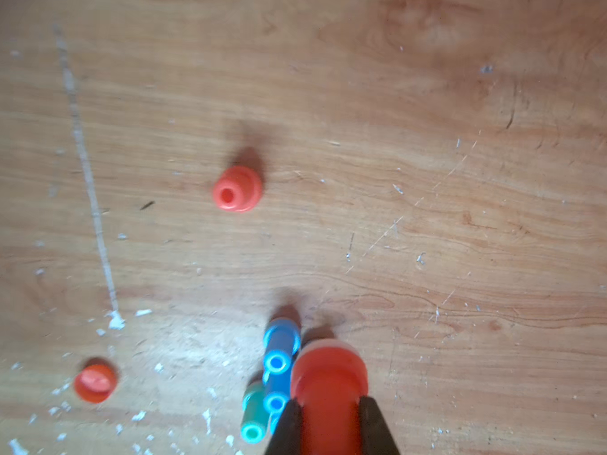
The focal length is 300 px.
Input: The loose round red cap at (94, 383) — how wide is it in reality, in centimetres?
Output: about 3.1 centimetres
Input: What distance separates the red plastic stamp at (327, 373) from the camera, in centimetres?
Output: about 9.2 centimetres
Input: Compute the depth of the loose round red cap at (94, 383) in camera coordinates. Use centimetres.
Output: about 21.9 centimetres
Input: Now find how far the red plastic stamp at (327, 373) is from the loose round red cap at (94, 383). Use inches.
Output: about 8.7 inches
